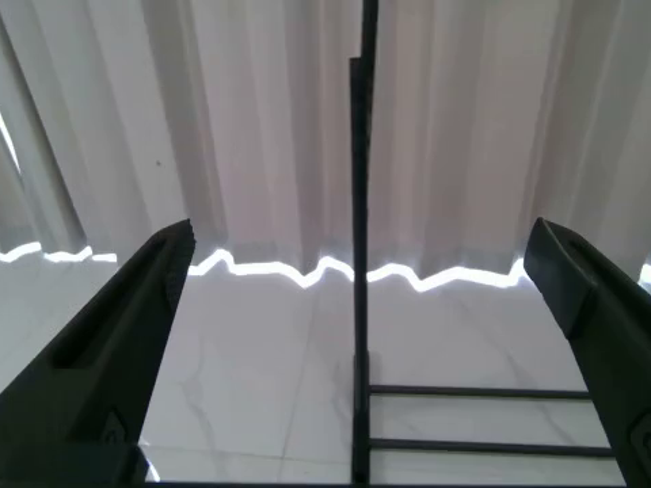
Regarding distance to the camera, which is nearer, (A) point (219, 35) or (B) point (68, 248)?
(A) point (219, 35)

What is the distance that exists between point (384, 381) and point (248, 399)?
320 mm

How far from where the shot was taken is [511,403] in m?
0.979

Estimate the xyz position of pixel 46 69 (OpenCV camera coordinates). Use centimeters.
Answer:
(-73.6, -46.0, 114.4)

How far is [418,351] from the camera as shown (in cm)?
111.3

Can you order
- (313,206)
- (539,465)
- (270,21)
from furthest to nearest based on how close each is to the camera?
(313,206) > (270,21) > (539,465)

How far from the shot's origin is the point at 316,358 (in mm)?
1099

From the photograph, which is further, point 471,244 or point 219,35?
point 471,244

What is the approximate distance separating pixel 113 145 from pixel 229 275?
0.501 metres

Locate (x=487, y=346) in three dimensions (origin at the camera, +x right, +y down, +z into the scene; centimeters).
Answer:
(41.1, 26.2, 111.9)

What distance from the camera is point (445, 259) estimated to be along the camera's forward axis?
1328 mm

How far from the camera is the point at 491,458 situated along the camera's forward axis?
87.3cm

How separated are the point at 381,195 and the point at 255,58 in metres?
0.488

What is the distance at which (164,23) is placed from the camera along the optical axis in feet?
3.479

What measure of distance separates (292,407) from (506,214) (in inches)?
30.48

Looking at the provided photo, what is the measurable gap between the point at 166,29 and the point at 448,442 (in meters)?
1.145

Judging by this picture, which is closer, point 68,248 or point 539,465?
point 539,465

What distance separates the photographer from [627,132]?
1.081 m

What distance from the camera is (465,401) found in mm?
986

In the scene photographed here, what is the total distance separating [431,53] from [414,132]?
19.4 cm

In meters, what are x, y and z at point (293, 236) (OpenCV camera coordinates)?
(-0.098, -0.021, 1.315)

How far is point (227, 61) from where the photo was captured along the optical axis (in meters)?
1.092

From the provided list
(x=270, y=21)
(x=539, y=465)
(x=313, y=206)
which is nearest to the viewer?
(x=539, y=465)
